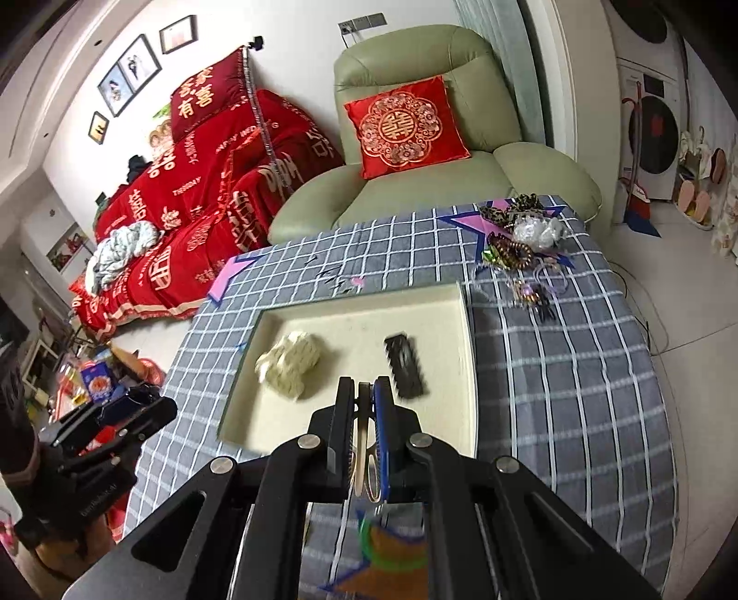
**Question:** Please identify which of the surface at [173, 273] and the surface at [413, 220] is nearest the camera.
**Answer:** the surface at [413, 220]

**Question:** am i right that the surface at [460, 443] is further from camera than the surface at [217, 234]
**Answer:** no

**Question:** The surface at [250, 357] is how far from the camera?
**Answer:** 37.7 centimetres

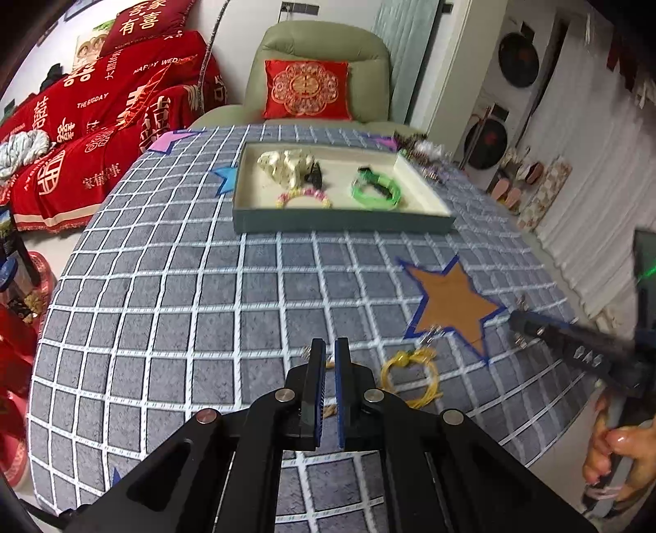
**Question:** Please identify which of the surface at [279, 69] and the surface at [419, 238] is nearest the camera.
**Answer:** the surface at [419, 238]

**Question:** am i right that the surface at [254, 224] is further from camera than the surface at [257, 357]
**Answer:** yes

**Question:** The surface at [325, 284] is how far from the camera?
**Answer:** 24.2 centimetres

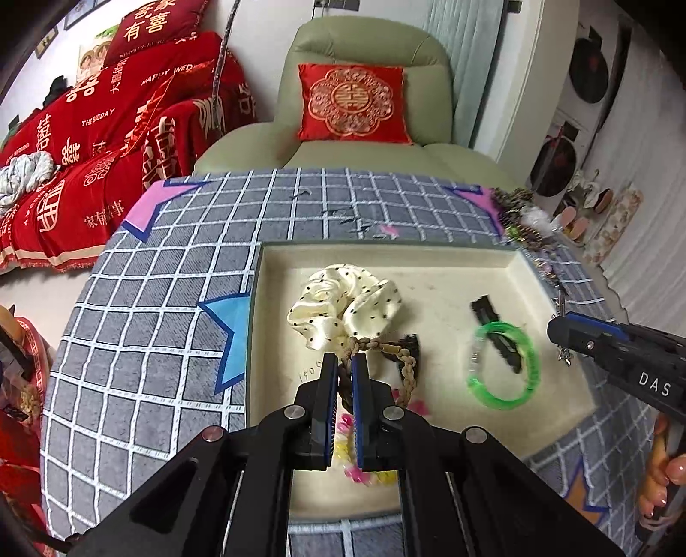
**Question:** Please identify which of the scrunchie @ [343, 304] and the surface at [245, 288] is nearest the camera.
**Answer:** the scrunchie @ [343, 304]

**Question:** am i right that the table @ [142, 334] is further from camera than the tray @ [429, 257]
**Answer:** no

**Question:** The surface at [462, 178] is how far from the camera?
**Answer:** 67.7 centimetres

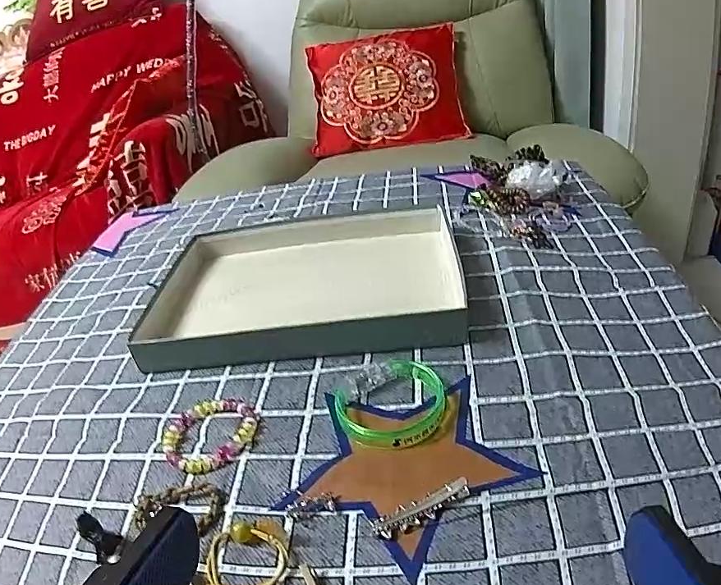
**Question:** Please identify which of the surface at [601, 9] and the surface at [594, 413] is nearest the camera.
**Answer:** the surface at [594, 413]

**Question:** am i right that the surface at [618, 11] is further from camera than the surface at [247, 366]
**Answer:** yes

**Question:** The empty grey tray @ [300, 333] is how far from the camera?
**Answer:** 39.4 centimetres

